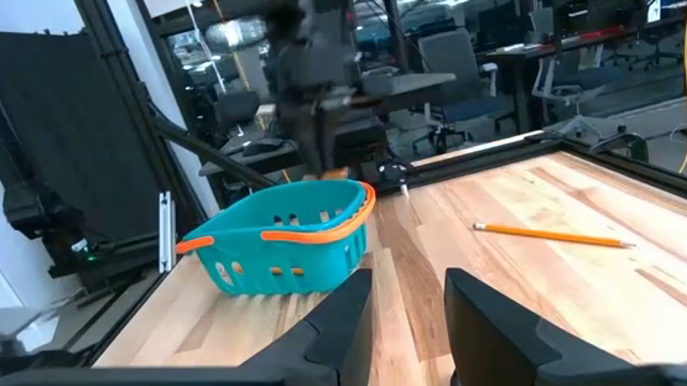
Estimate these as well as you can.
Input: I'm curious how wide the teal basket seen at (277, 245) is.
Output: 23.4 cm
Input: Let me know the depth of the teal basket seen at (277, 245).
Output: 46.3 cm
